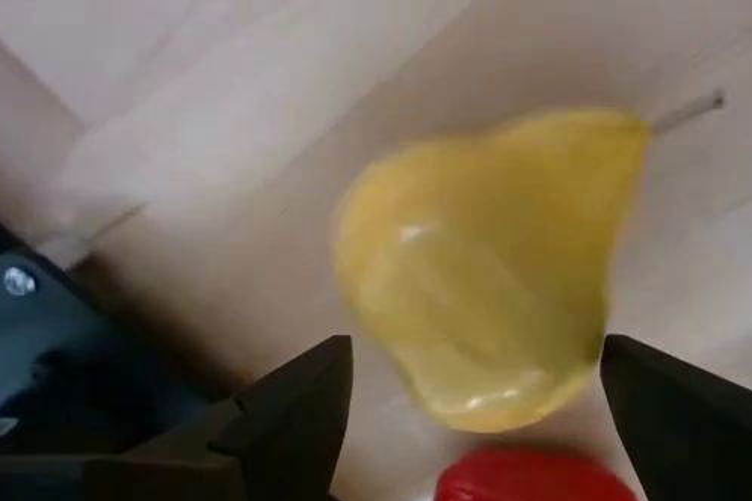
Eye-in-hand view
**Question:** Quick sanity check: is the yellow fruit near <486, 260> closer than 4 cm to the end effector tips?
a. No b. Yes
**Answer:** b.

